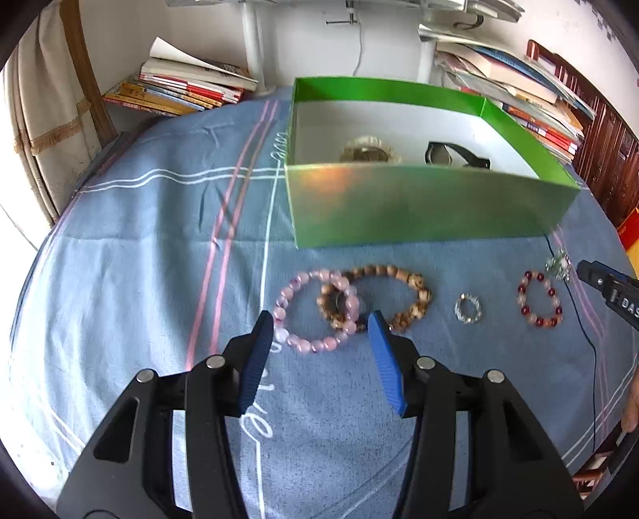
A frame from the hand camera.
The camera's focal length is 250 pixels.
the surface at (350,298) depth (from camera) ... 14.3 cm
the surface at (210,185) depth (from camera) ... 23.3 cm
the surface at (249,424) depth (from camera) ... 11.2 cm
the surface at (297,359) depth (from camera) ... 13.7 cm
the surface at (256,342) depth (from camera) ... 9.0 cm
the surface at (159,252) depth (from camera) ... 18.0 cm
